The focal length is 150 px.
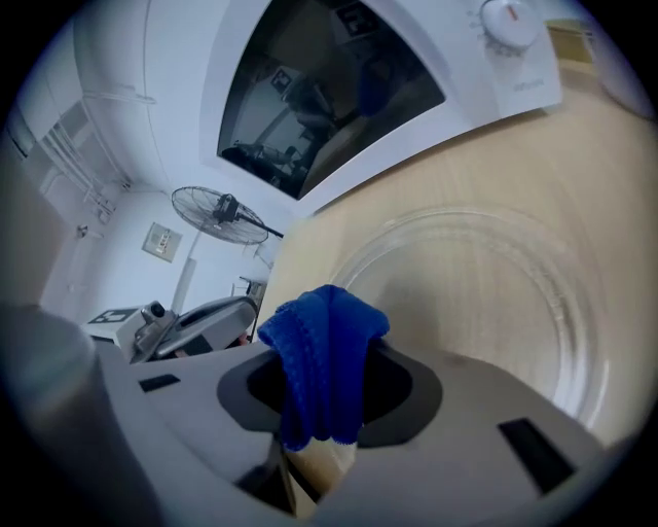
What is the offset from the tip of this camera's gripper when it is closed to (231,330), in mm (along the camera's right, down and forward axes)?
(-84, 13, 16)

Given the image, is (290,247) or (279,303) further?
(290,247)

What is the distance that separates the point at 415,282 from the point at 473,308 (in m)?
0.048

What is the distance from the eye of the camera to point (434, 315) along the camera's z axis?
0.097 meters

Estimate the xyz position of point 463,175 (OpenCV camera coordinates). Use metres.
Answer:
(0.125, -0.079, 0.111)

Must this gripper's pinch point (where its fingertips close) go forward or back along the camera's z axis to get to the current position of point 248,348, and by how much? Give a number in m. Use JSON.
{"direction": "back", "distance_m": 0.039}

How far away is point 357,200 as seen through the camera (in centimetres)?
23.4

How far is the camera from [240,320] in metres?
0.130

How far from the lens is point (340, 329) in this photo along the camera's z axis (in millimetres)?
84

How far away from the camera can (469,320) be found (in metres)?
0.077

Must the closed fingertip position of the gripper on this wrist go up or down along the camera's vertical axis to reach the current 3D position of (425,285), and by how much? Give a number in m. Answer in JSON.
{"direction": "up", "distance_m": 0.032}

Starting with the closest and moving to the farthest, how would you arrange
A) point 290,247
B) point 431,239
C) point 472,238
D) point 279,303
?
1. point 472,238
2. point 431,239
3. point 279,303
4. point 290,247

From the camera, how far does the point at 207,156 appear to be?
0.635 feet

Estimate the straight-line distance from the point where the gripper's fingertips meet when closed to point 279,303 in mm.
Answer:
234

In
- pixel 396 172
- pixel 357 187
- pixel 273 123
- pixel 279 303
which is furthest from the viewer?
pixel 279 303

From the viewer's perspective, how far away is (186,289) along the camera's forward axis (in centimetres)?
183.8

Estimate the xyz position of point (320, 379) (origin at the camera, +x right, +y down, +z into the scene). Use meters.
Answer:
(-0.006, 0.063, 0.070)

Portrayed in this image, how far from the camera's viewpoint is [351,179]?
212 millimetres

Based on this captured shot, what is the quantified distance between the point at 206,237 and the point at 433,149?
9.032 ft

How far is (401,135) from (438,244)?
0.123m

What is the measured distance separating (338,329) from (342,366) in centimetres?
2.1

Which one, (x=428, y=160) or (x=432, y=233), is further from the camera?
(x=428, y=160)

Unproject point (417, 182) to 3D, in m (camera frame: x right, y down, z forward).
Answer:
(0.098, -0.086, 0.152)

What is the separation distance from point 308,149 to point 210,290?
2.662 m

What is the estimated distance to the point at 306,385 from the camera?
2.59 inches

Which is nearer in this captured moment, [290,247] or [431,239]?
[431,239]

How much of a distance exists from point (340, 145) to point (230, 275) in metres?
2.594
